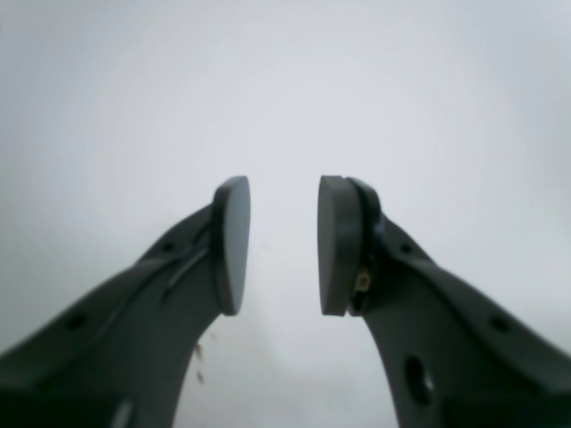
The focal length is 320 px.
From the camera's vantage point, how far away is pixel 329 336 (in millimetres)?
182

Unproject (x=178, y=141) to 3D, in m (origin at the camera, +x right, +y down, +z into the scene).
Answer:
(-0.084, -0.057, 0.259)

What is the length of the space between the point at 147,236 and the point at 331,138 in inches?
5.86

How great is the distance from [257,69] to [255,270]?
0.588ft

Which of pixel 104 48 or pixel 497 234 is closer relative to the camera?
pixel 497 234

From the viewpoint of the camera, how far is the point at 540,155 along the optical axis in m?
0.223

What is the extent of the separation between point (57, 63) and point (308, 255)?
323 mm

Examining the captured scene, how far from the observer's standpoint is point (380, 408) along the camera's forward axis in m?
0.167

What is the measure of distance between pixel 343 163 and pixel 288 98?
0.077 m

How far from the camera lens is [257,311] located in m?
0.191

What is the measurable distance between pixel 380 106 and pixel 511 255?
0.139 meters

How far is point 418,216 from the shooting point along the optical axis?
0.214 metres

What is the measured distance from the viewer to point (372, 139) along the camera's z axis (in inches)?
9.46

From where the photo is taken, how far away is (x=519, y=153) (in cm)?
22.6

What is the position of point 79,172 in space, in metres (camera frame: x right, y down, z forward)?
(-0.161, -0.033, 0.256)

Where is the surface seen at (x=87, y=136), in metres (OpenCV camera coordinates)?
(-0.165, -0.065, 0.274)

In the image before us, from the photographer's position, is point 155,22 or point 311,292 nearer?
point 311,292

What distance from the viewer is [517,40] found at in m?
0.262

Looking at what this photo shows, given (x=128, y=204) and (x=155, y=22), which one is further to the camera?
(x=155, y=22)

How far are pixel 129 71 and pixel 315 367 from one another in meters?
0.299

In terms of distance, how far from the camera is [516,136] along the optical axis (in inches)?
9.09
